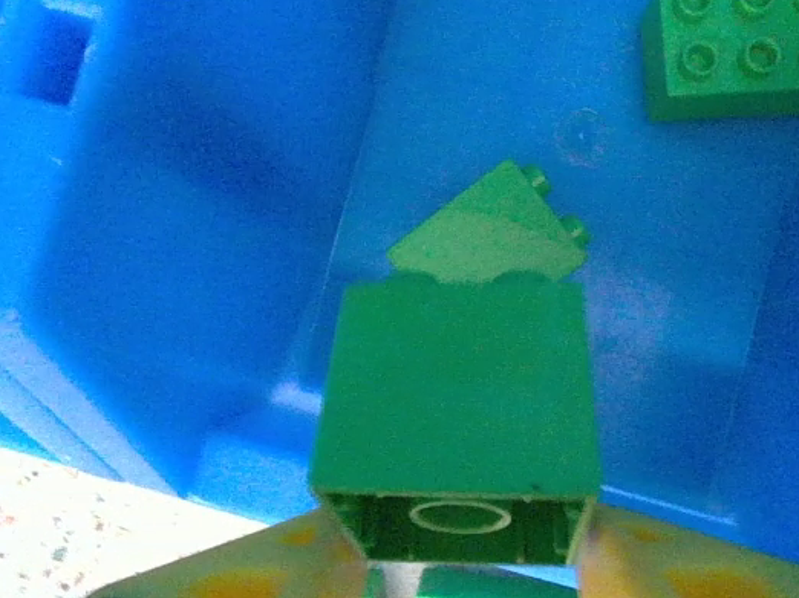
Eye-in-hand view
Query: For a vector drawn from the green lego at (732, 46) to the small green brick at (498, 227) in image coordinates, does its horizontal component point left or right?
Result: left
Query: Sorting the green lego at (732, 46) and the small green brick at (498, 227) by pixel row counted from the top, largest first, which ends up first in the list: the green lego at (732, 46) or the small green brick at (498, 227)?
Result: the small green brick
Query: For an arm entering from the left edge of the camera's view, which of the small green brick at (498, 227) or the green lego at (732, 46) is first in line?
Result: the small green brick
